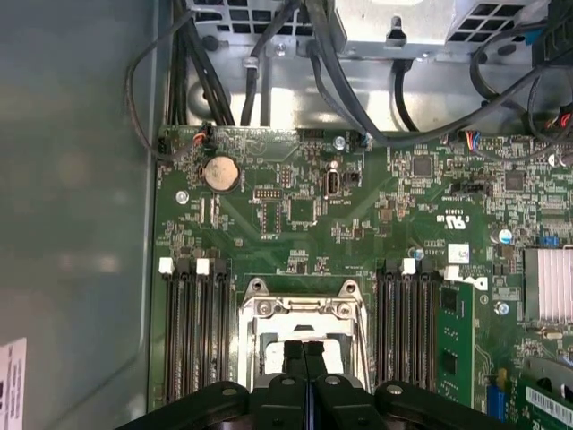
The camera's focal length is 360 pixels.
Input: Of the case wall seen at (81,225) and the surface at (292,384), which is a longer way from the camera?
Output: the case wall seen at (81,225)
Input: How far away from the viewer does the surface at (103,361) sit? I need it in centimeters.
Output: 15.9 centimeters
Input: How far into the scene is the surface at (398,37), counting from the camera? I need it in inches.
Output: 5.5 inches
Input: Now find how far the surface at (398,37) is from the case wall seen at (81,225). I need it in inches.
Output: 5.8 inches
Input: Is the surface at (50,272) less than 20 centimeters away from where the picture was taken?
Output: yep
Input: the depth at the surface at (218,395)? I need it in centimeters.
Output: 10.3 centimeters
